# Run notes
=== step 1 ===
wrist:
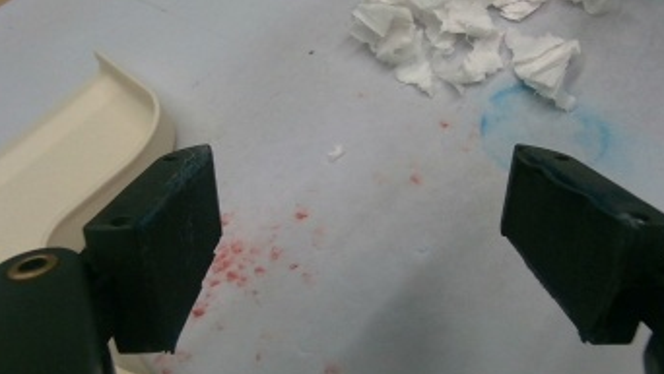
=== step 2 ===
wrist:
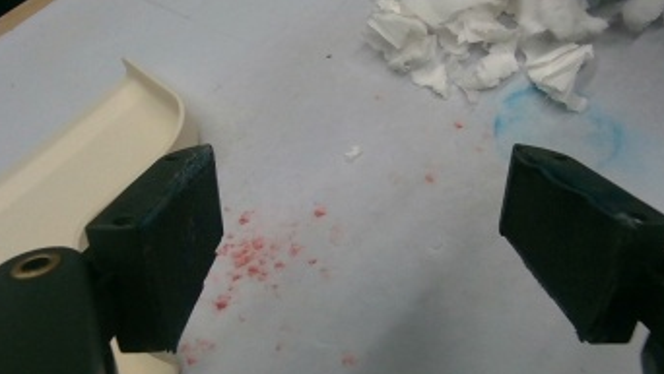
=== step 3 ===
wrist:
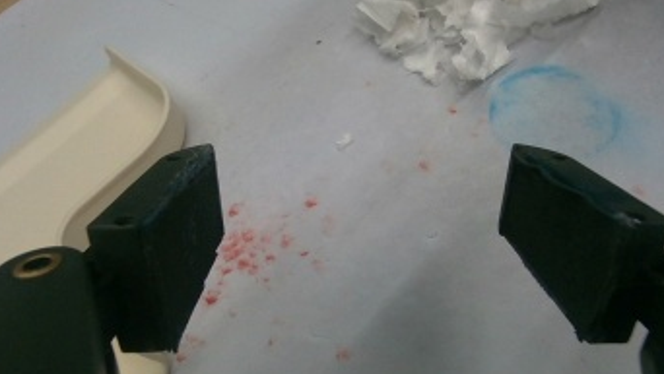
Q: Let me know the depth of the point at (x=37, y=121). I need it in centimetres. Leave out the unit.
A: 24.2
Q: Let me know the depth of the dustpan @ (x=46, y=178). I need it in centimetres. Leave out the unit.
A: 21.0
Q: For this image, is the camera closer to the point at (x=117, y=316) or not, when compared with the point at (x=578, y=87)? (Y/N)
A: Y
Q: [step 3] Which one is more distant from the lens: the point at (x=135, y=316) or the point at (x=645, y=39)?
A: point at (x=645, y=39)
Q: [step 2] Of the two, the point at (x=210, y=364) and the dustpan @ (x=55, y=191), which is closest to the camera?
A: point at (x=210, y=364)
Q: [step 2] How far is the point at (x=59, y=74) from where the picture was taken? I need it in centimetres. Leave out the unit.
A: 28.4
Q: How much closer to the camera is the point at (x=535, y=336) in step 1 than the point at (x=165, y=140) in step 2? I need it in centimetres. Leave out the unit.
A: 9.4
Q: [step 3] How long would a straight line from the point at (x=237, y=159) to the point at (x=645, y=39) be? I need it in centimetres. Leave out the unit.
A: 17.4
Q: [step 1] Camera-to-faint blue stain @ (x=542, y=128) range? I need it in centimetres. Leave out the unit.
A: 16.0
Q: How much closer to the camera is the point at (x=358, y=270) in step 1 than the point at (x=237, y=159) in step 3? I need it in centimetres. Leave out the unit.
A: 4.2
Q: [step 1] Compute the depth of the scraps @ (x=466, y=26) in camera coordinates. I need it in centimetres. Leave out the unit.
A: 19.7
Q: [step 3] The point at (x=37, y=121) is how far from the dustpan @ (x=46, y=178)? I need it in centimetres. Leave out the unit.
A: 5.3
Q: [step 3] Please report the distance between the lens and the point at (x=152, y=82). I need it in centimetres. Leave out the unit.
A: 20.1
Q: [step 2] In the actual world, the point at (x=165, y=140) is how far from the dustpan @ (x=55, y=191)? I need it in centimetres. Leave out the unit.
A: 6.2
